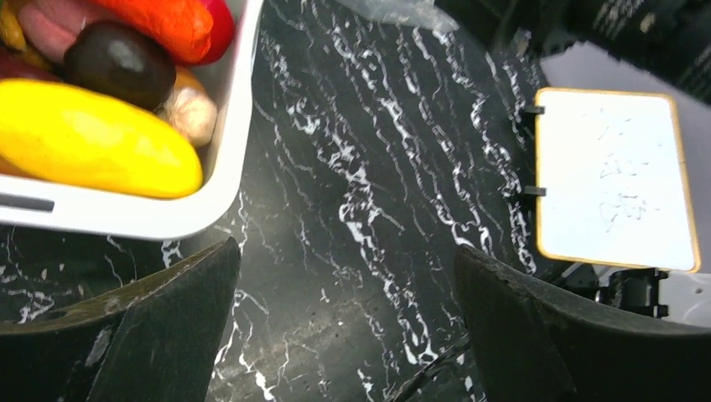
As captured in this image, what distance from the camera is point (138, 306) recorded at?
8.2cm

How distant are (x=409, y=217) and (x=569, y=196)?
27.1 cm

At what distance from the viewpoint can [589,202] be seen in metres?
0.540

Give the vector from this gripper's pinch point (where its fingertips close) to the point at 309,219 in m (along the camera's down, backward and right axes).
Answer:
(-0.003, -0.254, -0.042)

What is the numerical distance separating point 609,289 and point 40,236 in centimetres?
64.6

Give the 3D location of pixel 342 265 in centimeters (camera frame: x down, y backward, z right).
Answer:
(6.9, -40.8, -0.7)

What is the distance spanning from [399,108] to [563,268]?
1.223ft

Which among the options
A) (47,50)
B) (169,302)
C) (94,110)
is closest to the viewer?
(169,302)

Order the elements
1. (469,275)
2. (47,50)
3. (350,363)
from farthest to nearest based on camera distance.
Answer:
1. (350,363)
2. (47,50)
3. (469,275)

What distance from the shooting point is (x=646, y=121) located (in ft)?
1.878

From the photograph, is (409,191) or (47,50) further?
(409,191)

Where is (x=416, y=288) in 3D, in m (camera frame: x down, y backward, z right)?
(0.104, -0.446, 0.083)

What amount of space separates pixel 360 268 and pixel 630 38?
309 millimetres

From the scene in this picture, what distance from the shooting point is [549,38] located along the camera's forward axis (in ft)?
0.755

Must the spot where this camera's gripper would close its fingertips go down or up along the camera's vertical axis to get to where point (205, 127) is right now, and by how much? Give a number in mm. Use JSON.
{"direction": "up", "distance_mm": 77}

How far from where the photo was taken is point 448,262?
0.479 meters

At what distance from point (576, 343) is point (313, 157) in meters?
0.375

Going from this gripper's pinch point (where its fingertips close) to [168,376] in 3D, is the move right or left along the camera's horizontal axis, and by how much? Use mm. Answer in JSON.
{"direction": "left", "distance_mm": 45}

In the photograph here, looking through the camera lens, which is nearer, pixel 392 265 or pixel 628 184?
pixel 392 265

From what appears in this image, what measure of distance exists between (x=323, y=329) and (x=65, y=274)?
0.236 m

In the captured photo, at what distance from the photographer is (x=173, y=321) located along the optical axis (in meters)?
0.096

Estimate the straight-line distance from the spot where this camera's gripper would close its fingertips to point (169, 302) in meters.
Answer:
0.072

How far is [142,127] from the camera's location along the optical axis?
0.223 meters

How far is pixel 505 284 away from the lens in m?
0.098

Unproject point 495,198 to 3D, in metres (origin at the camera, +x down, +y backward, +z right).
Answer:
(-0.008, -0.548, 0.221)

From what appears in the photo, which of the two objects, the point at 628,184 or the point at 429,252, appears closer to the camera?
the point at 429,252

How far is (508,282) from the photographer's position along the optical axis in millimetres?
97
